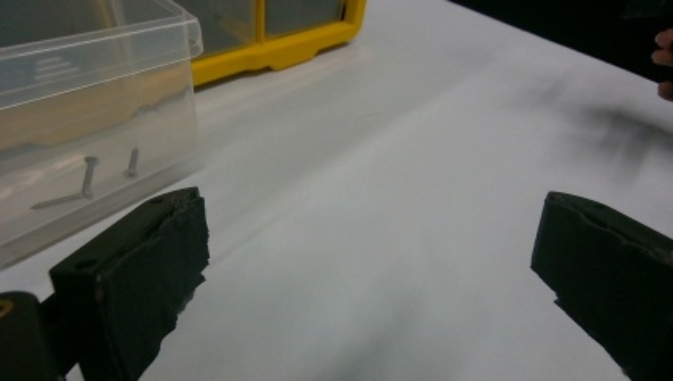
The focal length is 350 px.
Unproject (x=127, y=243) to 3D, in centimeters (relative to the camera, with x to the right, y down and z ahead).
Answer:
(-3.9, 1.0, 6.3)

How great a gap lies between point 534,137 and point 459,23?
0.275 m

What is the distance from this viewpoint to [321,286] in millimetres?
182

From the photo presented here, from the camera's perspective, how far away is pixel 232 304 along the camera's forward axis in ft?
0.551

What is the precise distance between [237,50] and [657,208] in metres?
0.375

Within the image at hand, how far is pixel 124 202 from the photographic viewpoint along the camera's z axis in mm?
197

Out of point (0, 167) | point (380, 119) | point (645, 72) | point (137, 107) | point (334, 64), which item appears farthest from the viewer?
point (645, 72)

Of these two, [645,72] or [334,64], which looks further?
[645,72]

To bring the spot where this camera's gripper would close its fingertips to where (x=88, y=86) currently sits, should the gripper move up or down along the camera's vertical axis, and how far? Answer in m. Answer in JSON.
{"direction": "up", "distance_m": 0.048}

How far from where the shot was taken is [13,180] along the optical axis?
0.133m

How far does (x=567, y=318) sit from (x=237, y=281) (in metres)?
0.185

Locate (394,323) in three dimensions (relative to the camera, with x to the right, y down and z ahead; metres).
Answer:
(0.029, 0.067, 0.175)

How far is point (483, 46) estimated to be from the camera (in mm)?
463

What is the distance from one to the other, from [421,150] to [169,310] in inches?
9.48

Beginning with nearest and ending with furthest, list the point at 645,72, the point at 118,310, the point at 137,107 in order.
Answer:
the point at 118,310
the point at 137,107
the point at 645,72

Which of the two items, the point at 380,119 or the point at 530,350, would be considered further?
the point at 380,119

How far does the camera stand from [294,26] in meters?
0.331

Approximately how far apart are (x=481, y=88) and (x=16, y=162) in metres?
0.387

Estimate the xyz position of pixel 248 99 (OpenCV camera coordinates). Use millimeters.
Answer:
(-74, -77, 290)

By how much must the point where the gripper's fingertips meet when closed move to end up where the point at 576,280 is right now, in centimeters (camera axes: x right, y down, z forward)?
(4.3, 1.2, -3.8)

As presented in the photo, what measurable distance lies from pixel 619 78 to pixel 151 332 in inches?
23.94

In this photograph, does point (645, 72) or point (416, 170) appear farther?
point (645, 72)

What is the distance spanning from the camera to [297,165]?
9.57 inches

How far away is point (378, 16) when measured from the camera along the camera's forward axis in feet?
1.561

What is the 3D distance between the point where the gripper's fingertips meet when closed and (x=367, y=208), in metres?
0.113

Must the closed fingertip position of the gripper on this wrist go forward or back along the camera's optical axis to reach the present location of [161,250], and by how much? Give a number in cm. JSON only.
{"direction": "back", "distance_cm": 4.5}

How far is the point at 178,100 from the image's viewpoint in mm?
171
